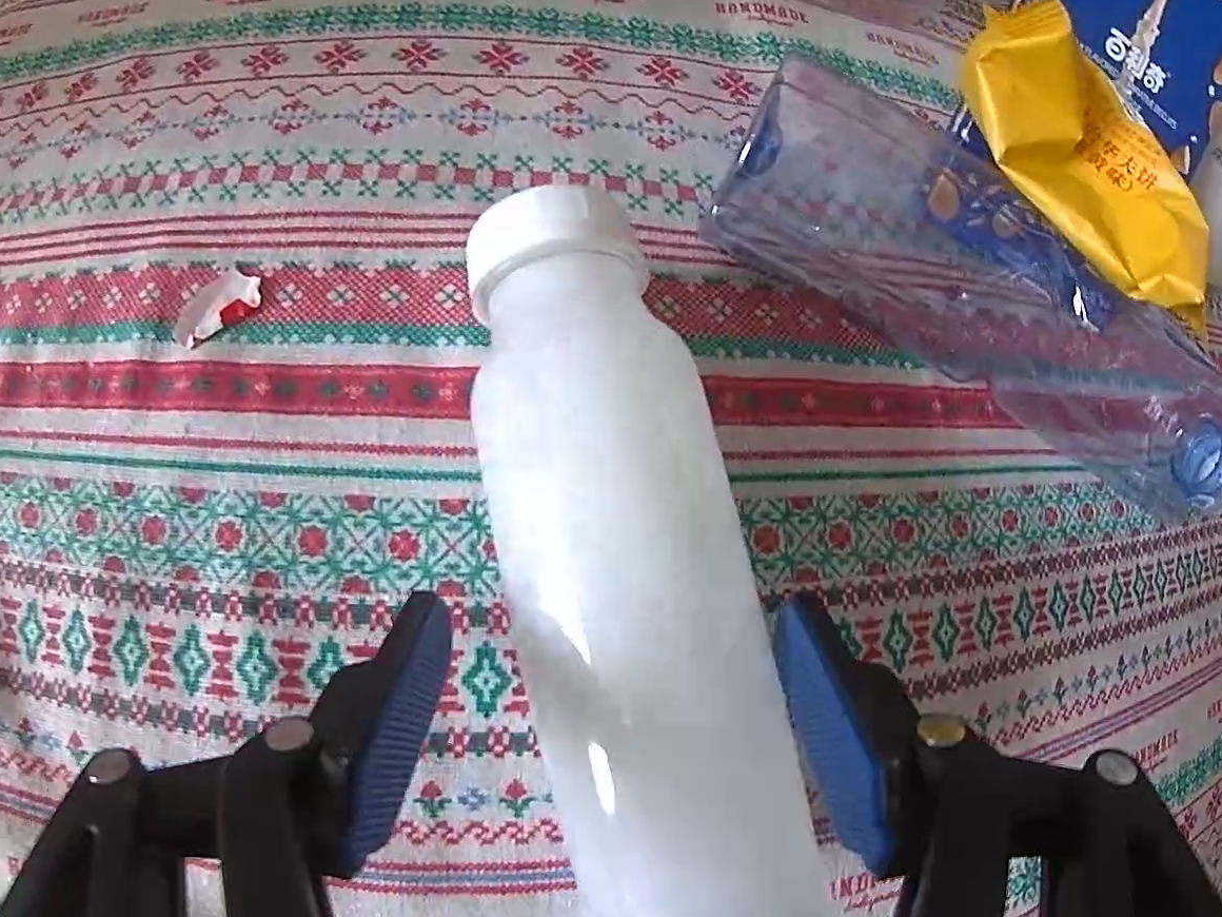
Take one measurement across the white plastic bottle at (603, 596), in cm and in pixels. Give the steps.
Real size ~ 4.4 cm
Edges: (510, 620), (749, 560)
Apparent size = sqrt((749 - 510)**2 + (620 - 560)**2) = 246 px
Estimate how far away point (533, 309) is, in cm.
12.5
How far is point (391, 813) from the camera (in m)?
0.077
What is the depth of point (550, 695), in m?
0.106
